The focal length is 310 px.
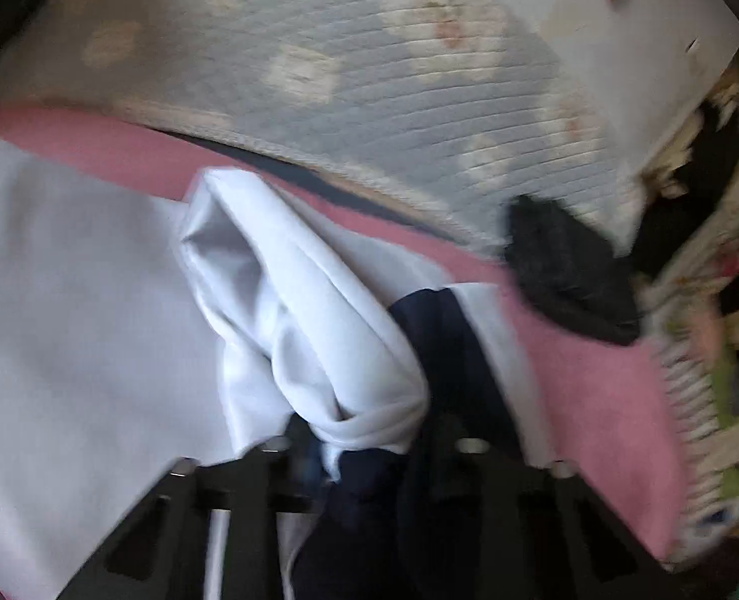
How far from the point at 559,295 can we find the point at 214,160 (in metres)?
0.45

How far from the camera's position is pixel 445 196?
415mm

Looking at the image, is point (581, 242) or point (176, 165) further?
point (581, 242)

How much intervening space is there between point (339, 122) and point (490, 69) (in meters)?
0.25

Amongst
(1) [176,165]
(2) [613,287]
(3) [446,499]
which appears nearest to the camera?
(3) [446,499]

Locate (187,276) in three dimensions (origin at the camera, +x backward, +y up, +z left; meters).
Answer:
(-0.136, 0.012, 0.091)

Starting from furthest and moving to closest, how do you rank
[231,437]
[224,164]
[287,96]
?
[287,96], [224,164], [231,437]

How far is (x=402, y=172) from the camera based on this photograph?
0.38m

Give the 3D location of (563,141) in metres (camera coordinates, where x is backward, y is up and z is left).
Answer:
(-0.425, 0.289, -0.346)

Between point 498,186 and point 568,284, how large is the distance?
196 millimetres

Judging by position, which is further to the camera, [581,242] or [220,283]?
[581,242]

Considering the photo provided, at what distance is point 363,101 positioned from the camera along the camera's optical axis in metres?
0.34

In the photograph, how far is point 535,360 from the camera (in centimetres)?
30.8

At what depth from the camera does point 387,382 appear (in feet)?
0.32

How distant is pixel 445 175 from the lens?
1.343 feet

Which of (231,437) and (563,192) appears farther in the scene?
(563,192)

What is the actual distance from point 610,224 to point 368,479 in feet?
2.50

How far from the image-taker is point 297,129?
0.31m

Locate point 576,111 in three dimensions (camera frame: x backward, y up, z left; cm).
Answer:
(-39.3, 34.8, -37.4)

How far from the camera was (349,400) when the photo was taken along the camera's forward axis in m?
0.10

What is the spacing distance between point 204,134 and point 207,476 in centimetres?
32.3

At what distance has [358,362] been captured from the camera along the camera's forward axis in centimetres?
9.7

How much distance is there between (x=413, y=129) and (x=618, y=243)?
2.010 feet
